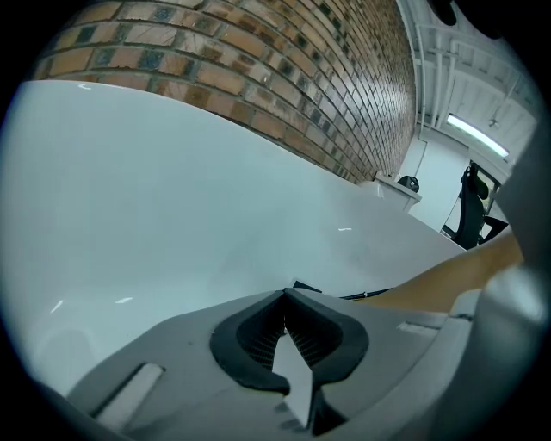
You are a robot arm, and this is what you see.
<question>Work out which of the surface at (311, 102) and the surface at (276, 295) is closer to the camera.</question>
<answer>the surface at (276, 295)</answer>
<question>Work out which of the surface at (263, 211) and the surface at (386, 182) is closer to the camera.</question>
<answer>the surface at (263, 211)</answer>
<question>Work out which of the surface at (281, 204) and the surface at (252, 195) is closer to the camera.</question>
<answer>the surface at (252, 195)</answer>
